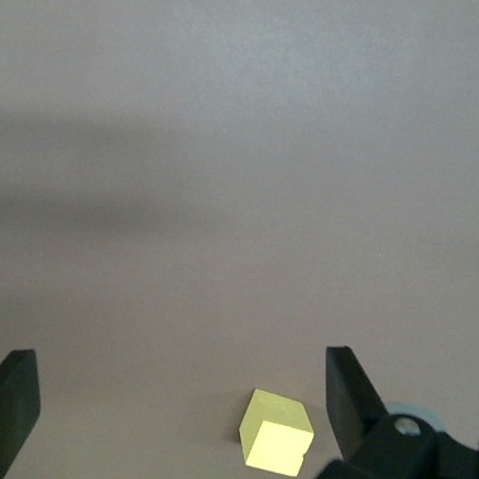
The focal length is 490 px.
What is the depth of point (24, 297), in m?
0.548
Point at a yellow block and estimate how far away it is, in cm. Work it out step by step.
Position in the image: (276, 427)
Edges: (241, 423), (308, 445)
Apparent span = √((308 - 241)² + (445 - 423)²) = 71 px
True span ≈ 8.2 cm
Distance from the camera = focal length × true span / apparent span = 490 × 8.2 / 71 = 56.6 cm
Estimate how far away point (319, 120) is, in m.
0.530
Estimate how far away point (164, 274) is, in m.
0.553
